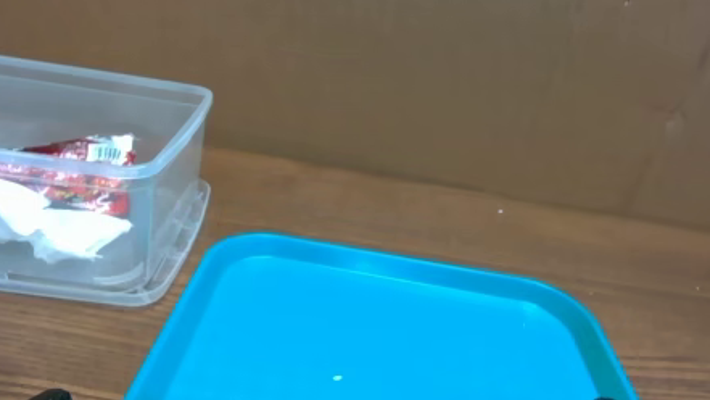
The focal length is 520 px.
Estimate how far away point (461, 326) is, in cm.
39.0
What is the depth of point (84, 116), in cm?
44.9
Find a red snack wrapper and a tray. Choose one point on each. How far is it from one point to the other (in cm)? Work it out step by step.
Red snack wrapper: pixel (92, 192), depth ≈ 32.1 cm
Tray: pixel (367, 384), depth ≈ 32.7 cm
Offset in the image plane ≈ 20.7 cm
Depth offset = 32.7 − 32.1 = 0.6 cm
Straight-line distance = √(offset in the image plane² + depth offset²) = √(20.7² + 0.6²) = 20.7 cm
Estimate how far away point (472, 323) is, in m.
0.40
